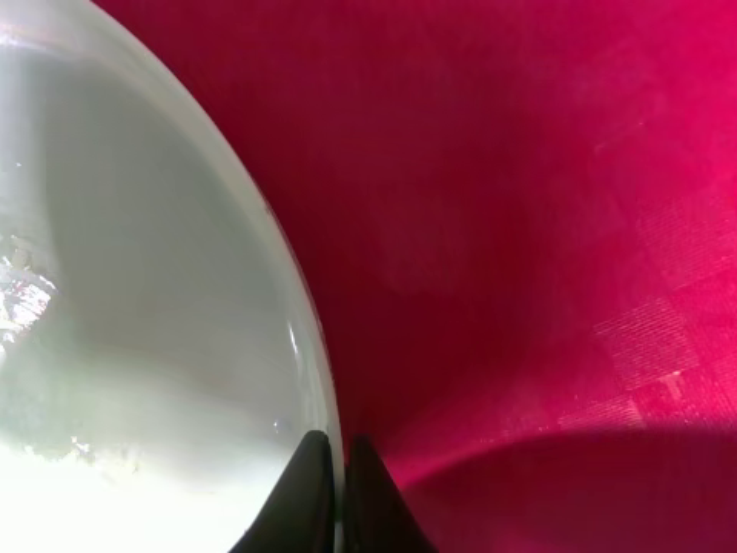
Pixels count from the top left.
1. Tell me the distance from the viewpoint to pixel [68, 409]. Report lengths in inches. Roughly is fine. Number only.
4
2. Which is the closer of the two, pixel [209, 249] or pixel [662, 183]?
pixel [662, 183]
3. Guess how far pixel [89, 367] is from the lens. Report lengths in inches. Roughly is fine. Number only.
4
